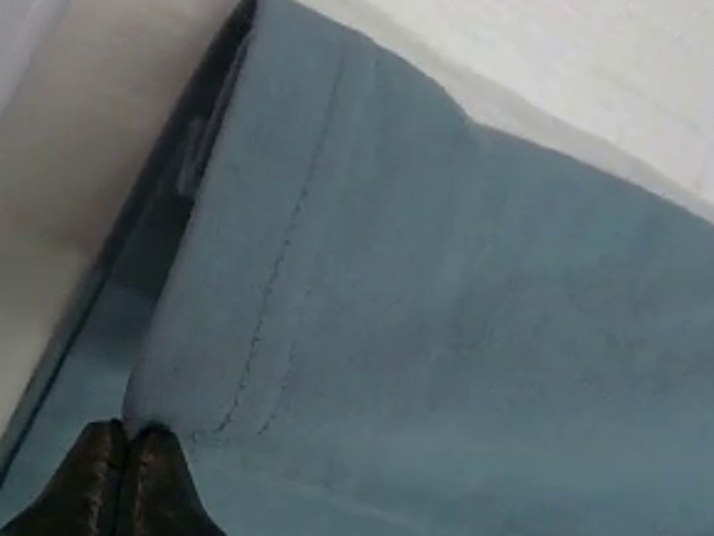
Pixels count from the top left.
Straight-line distance, the surface at (418,277) to the surface at (606,230): 1.6 inches.
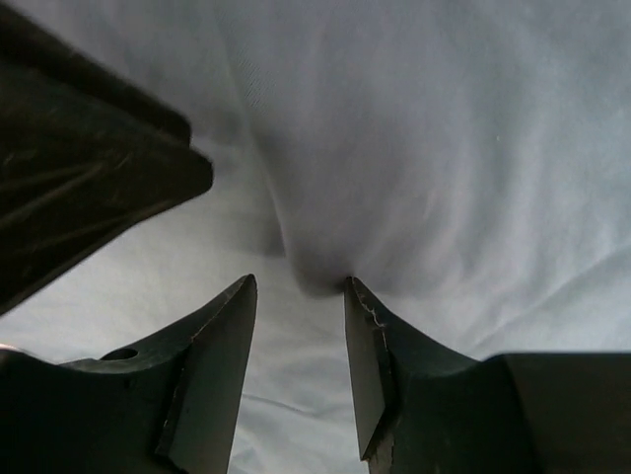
Straight-line distance, the surface at (19,239) to the surface at (406,182): 4.4 inches.
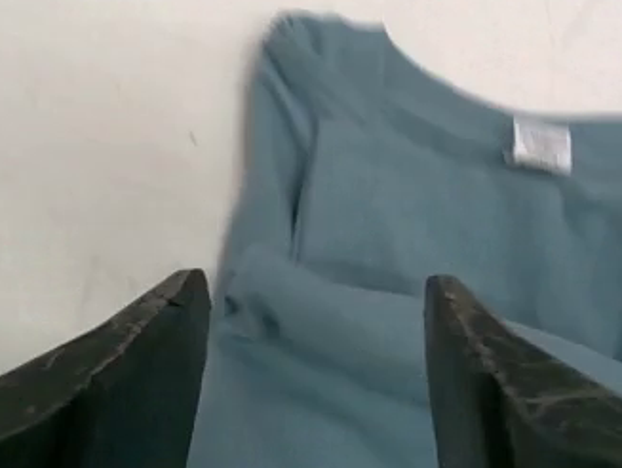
Straight-line distance, the surface at (465,174) to the surface at (552,40): 3.6 inches.
